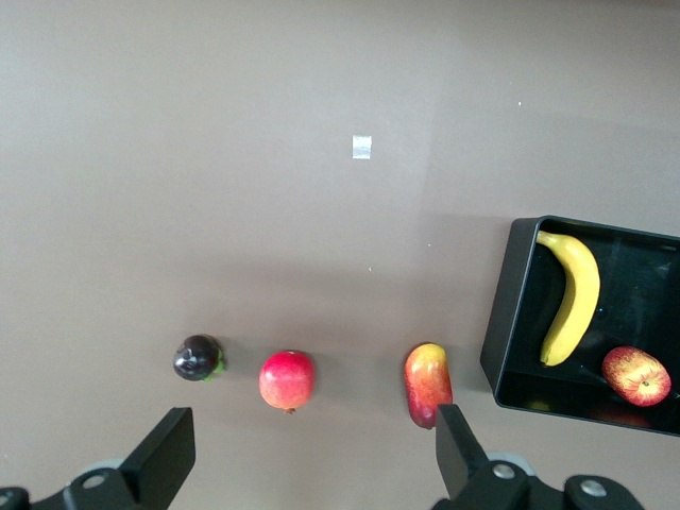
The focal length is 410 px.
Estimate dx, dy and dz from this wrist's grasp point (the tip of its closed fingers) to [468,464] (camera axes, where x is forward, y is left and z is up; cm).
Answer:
(-5.1, -4.5, 0.5)

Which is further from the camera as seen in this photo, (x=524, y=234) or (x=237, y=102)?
(x=237, y=102)

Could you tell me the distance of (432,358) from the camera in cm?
55.8

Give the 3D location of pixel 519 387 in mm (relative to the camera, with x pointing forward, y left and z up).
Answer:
(563, -242, -176)

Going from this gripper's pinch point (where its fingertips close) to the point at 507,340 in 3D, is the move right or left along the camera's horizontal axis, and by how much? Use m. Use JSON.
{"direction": "right", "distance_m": 0.211}

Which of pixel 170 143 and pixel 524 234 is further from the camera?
pixel 170 143

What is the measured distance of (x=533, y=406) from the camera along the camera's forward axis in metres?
0.516

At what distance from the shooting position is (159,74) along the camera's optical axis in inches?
21.63

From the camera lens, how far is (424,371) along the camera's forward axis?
554 millimetres

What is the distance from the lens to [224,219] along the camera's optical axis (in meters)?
0.579

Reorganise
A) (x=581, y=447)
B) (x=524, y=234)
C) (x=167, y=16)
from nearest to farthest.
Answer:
(x=524, y=234), (x=167, y=16), (x=581, y=447)

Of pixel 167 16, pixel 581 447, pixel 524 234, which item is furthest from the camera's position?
pixel 581 447

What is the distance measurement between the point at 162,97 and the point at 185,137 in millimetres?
61

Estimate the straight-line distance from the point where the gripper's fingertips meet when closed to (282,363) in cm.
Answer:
41.1

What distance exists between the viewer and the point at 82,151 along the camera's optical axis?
0.570 meters

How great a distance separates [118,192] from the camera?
22.76 inches

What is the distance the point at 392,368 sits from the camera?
1.993 ft

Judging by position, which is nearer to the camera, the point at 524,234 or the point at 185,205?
the point at 524,234

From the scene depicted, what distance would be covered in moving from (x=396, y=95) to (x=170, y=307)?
0.439 meters

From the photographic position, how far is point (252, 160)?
56.4cm

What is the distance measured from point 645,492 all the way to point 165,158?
34.28 inches

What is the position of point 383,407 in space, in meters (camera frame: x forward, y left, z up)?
(0.618, -0.060, -0.222)

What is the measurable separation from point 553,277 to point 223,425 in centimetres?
53.7

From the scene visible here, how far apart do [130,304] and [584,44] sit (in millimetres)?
719

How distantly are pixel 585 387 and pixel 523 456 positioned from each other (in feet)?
0.470

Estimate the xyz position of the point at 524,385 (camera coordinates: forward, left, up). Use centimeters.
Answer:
(56.9, -25.2, -17.5)

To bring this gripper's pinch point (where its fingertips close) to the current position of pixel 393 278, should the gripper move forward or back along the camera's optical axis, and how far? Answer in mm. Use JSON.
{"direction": "forward", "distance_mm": 421}
